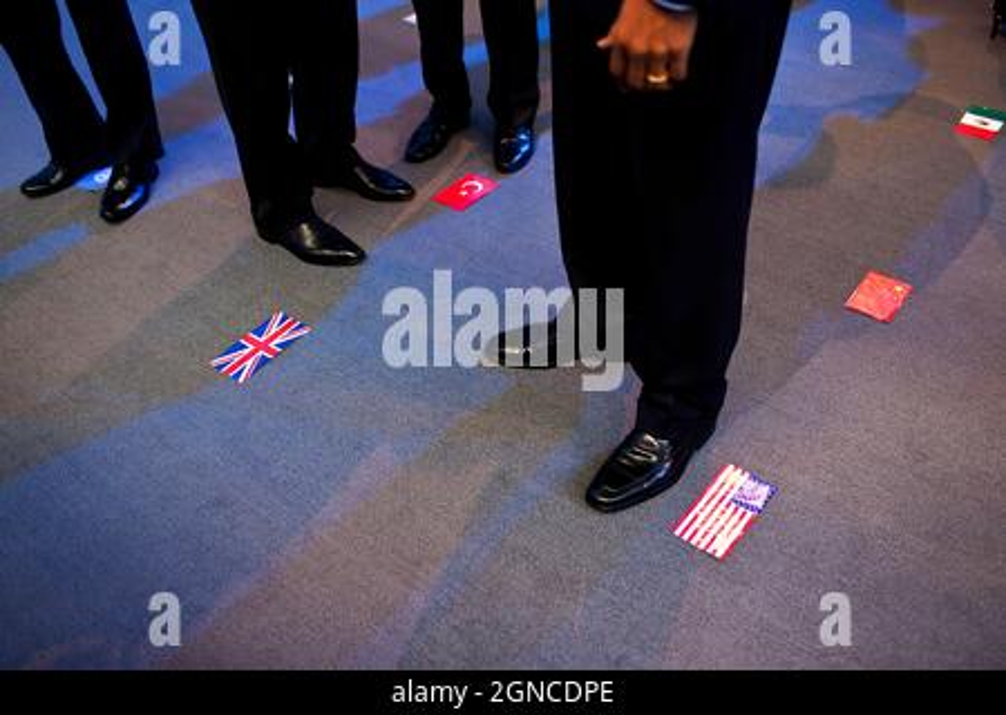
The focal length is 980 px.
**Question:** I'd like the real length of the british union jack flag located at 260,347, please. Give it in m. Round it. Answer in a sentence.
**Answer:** I'd guess 0.2m.

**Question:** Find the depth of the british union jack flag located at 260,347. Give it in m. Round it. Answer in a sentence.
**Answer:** The camera is 2.2m from the british union jack flag located at 260,347.

